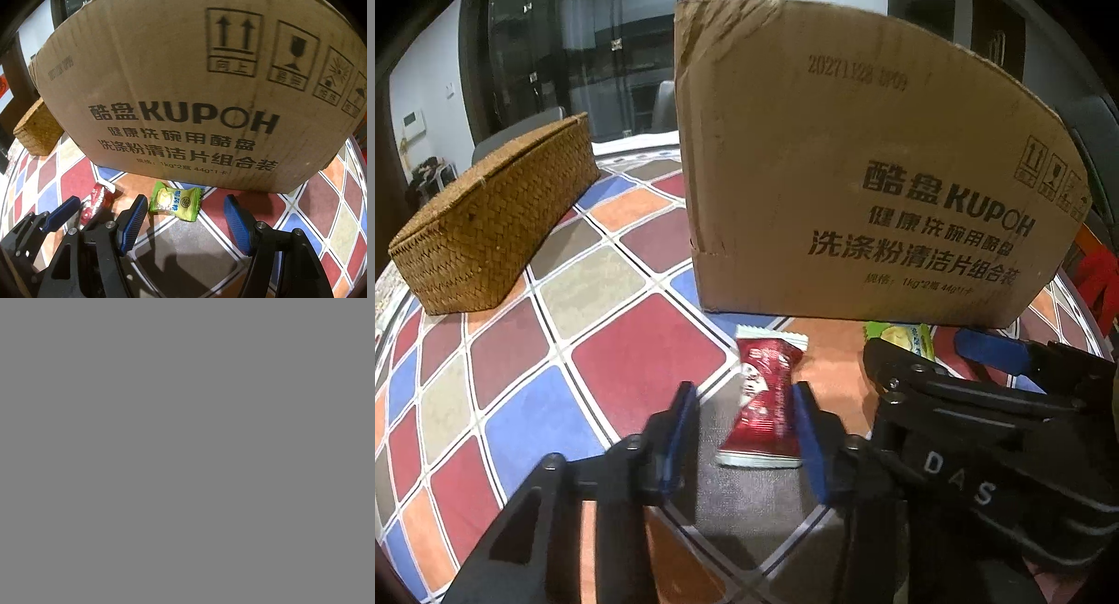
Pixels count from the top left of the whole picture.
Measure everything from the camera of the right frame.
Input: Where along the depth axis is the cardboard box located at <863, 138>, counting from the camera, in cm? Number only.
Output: 7.7
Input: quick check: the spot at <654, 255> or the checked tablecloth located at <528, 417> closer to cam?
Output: checked tablecloth located at <528, 417>
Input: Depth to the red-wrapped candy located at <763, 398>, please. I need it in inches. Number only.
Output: 4.6
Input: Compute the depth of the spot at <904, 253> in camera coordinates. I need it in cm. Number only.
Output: 11.4
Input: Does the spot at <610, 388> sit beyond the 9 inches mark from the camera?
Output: No
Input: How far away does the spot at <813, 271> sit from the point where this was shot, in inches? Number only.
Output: 5.1
